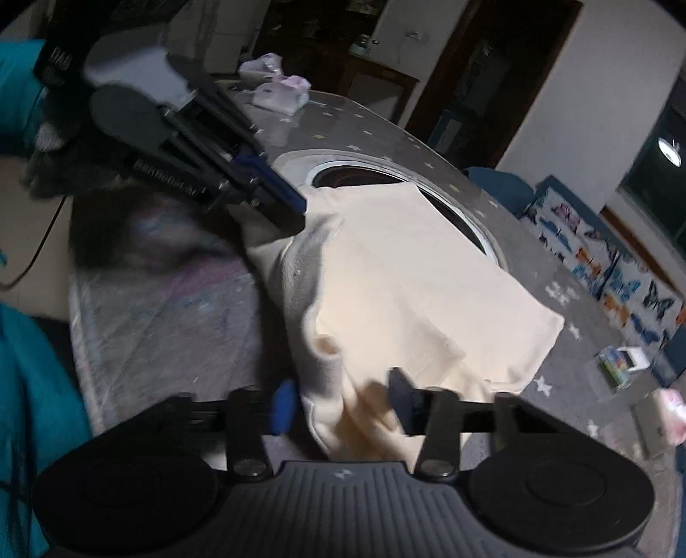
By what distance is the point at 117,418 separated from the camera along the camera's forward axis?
4.76 inches

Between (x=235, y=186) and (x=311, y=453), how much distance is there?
14.0 centimetres

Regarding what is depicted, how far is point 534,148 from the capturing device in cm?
169.8

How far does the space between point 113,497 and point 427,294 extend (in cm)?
26.1

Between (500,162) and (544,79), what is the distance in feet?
2.433

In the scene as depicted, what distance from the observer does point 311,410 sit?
132mm

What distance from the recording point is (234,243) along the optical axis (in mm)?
234

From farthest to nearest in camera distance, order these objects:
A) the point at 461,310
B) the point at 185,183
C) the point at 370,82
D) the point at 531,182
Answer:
the point at 370,82, the point at 531,182, the point at 461,310, the point at 185,183

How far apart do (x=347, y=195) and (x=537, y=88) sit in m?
2.181

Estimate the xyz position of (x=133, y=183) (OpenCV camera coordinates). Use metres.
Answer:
(-0.198, -0.107, 0.239)

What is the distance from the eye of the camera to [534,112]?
1.600 metres

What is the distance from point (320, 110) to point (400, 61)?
235.9 centimetres

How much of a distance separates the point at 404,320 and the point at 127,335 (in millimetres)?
175

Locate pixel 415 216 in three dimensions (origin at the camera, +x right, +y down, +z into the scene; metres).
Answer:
(0.087, -0.097, 0.370)

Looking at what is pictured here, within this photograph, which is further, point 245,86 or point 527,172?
point 527,172

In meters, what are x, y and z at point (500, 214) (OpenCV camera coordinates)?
(0.297, -0.157, 0.536)

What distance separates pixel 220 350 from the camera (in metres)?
0.171

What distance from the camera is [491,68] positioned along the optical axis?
9.743ft

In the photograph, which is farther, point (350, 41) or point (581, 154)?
point (350, 41)

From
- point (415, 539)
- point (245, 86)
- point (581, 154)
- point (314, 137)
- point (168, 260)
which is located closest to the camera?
point (415, 539)

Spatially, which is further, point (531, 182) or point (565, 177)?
point (531, 182)

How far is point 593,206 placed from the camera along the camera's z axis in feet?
4.994

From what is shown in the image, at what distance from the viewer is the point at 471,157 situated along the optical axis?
351.3 cm
